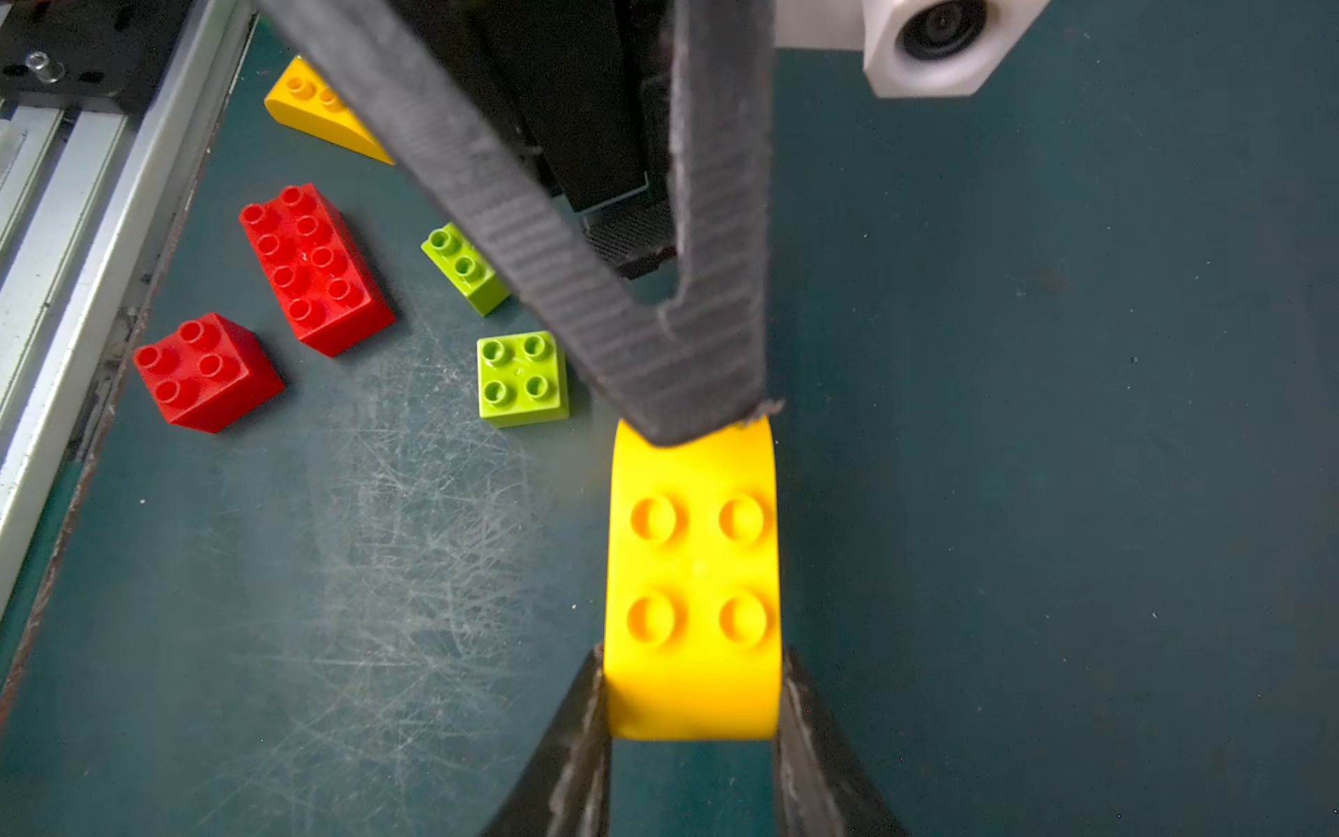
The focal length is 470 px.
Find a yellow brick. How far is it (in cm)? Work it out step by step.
Location: (694, 588)
Edge pixels: (608, 581), (778, 579)
Apparent size = √((778 - 608)² + (581 - 579)²) = 170 px
Physical size ≈ 3.2 cm
Depth = focal length · physical size / apparent size = 470 · 3.2 / 170 = 8.8 cm
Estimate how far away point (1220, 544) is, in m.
0.22
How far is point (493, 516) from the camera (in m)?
0.20
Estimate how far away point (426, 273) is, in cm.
22.8
